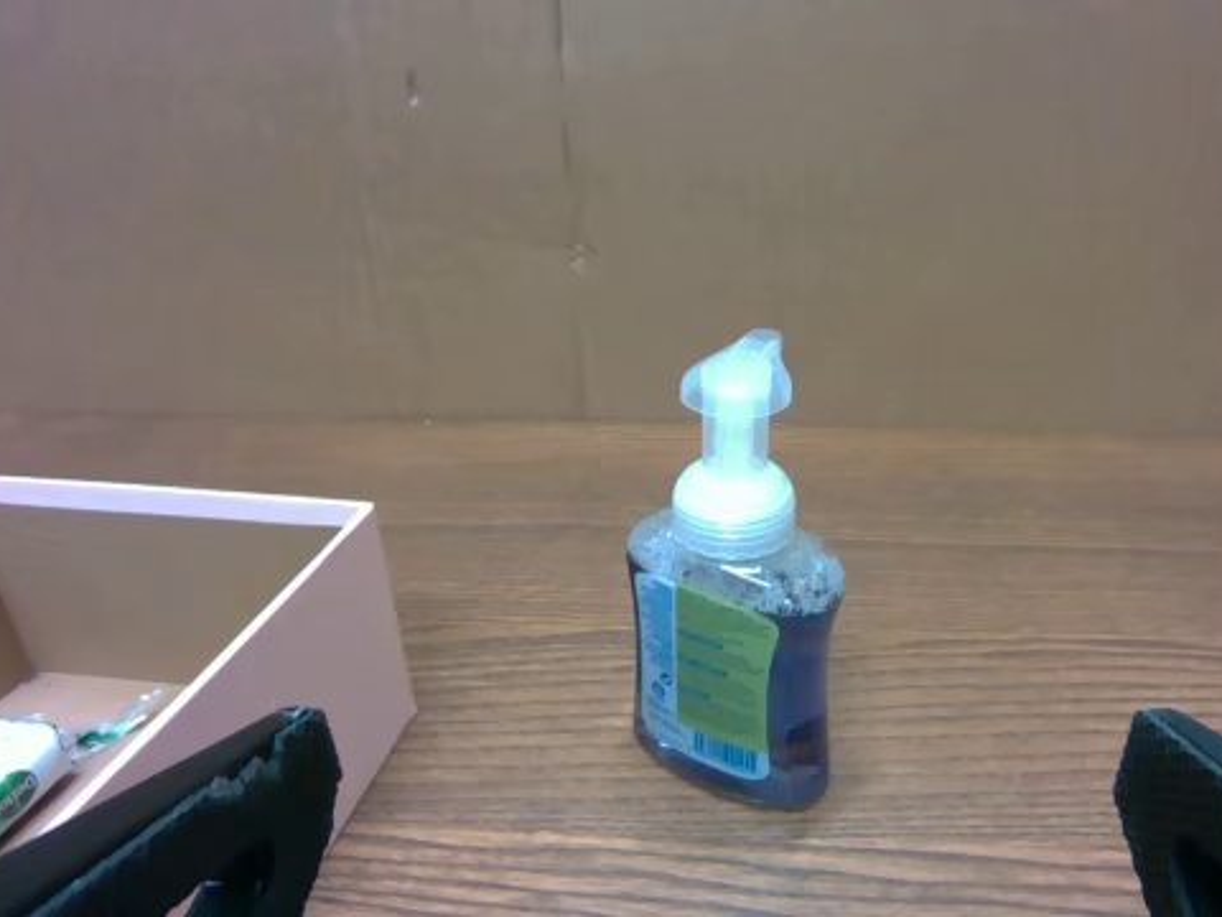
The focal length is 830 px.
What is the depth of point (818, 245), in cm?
57.6
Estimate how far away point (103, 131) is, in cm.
55.3
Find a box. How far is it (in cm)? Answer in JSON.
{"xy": [98, 589], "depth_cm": 34.6}
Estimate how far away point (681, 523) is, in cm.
28.3
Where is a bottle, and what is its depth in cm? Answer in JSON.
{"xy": [737, 576], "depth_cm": 27.6}
